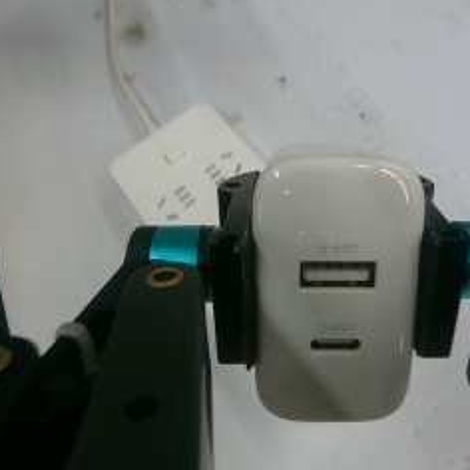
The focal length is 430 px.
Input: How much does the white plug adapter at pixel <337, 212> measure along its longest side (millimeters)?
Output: approximately 59 mm
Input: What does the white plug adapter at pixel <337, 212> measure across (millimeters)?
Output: approximately 33 mm
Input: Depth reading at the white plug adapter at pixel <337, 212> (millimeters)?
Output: approximately 87 mm
